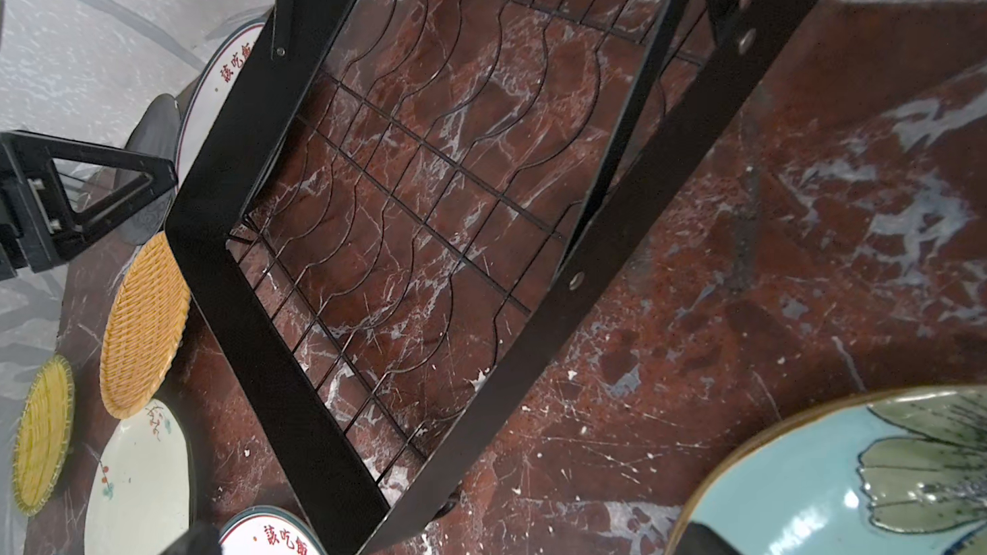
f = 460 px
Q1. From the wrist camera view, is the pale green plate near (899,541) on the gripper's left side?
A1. No.

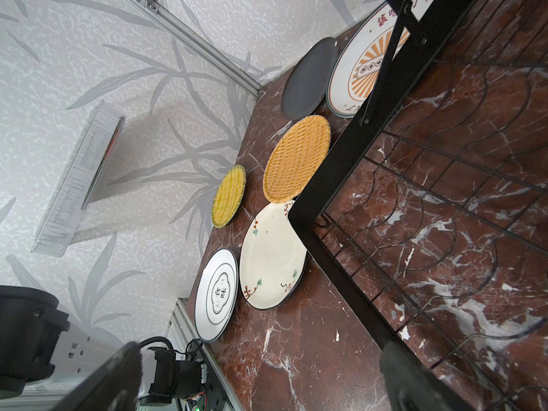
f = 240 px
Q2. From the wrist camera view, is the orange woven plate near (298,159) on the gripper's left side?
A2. No.

